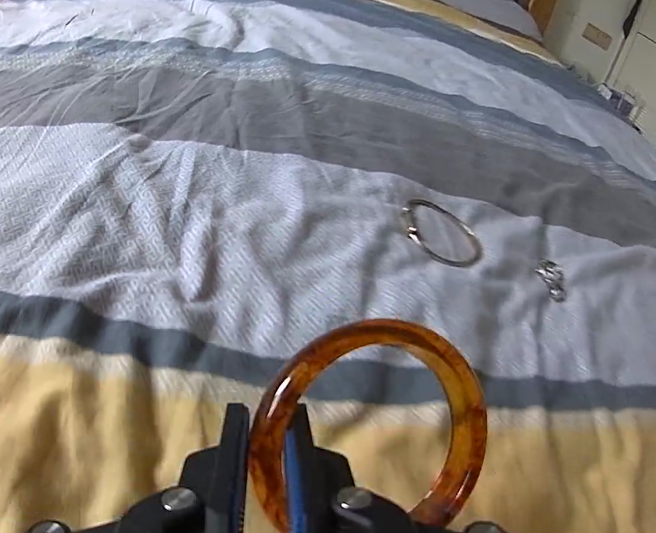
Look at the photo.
the bed located at (64, 225) range from camera: 9.1 in
more distant: the spot at pixel (424, 422) or the spot at pixel (280, 286): the spot at pixel (280, 286)
distant one of the spot at pixel (180, 207), the spot at pixel (22, 406): the spot at pixel (180, 207)
